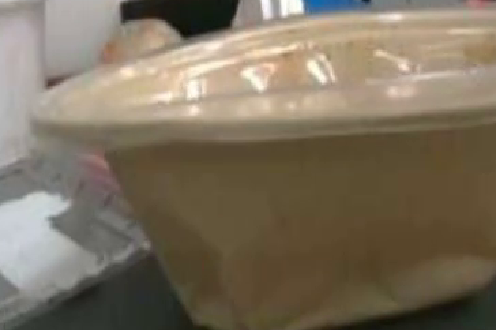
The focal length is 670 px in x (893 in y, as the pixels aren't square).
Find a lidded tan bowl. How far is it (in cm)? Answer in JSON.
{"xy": [352, 160], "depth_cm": 16.9}
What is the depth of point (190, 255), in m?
0.196
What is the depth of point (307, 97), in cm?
15.2
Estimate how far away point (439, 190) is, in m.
0.182
